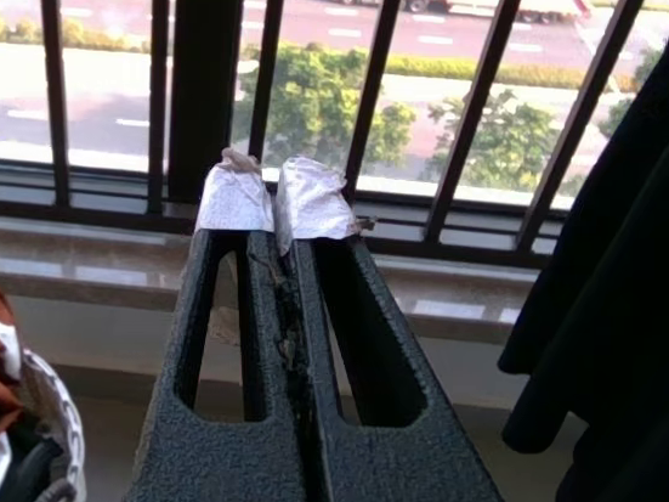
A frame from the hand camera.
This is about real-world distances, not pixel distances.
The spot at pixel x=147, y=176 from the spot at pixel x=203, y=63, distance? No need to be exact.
about 8 inches
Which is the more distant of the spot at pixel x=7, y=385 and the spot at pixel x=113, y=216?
the spot at pixel x=113, y=216
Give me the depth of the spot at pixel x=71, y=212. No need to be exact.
about 41 inches
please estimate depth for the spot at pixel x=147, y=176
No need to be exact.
about 41 inches
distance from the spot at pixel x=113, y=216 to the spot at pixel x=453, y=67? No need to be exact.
about 19 inches
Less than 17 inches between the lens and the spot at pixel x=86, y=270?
no
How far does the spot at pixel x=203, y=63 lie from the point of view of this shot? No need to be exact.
about 36 inches
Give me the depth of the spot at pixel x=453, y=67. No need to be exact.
about 39 inches
